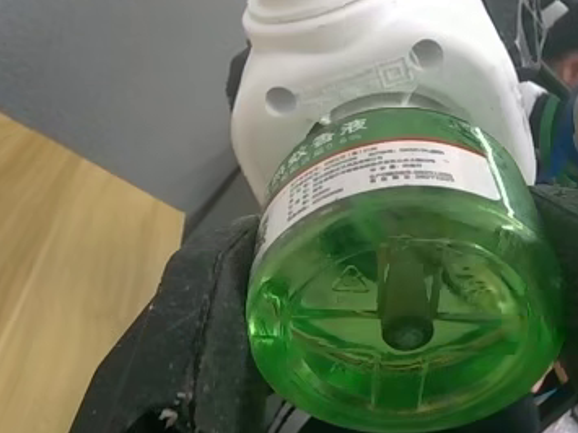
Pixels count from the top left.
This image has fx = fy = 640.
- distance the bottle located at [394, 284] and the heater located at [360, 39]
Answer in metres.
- 0.044 m
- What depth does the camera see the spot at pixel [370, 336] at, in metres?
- 0.090 m
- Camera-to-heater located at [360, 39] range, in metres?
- 0.107 m
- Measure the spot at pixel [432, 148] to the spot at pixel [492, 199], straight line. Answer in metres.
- 0.013 m
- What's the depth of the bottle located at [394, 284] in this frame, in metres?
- 0.085 m
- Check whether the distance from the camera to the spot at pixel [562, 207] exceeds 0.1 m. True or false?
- False
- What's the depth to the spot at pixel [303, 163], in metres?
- 0.094 m
